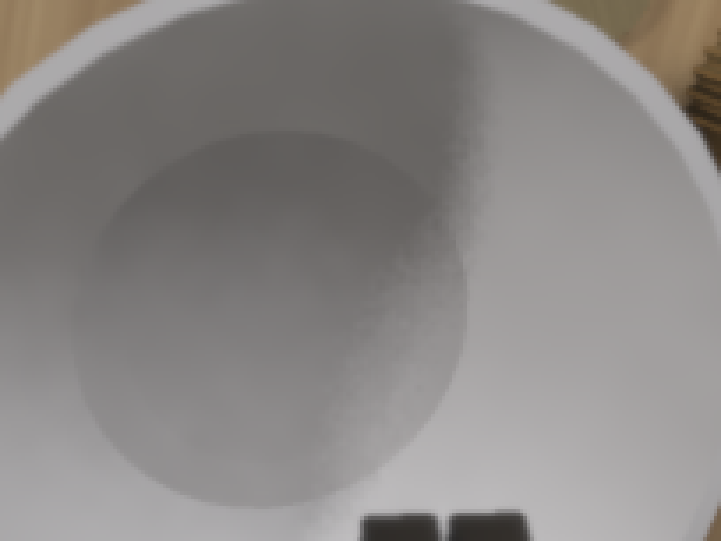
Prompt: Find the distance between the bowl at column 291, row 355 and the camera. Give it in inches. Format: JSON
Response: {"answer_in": 7.7}

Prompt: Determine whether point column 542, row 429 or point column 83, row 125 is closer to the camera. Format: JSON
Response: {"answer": "point column 83, row 125"}

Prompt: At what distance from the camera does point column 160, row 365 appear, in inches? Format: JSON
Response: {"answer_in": 7.5}

